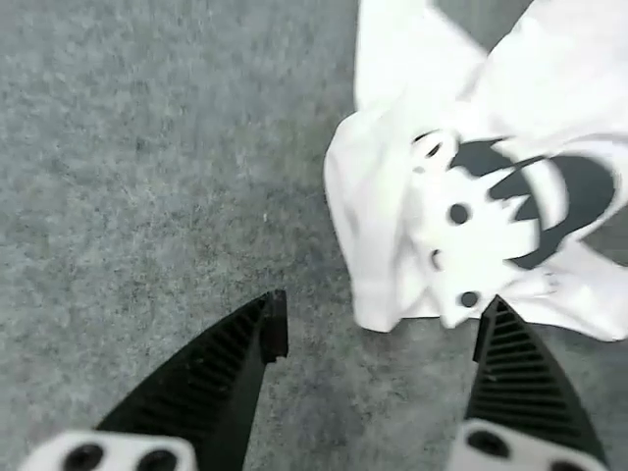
What's the depth to the spot at (142, 102)? Report lengths in metres. Leave out the unit. 0.217
Give me the range from the camera to the spot at (124, 64). Report lengths in metres. Leave out the unit. 0.219
Does the spot at (57, 247) or the spot at (612, 411) sit farther from the camera? spot at (612, 411)
Looking at this photo, what's the depth of the spot at (78, 201)? Report lengths in metres. Leave out the unit. 0.197
What's the distance from my viewpoint to the spot at (463, 452)? Report lengths in metres. Leave out the unit. 0.071
How far away does the spot at (123, 137) sit from the point where this was shot? Report lengths in metres. Leave out the unit. 0.210
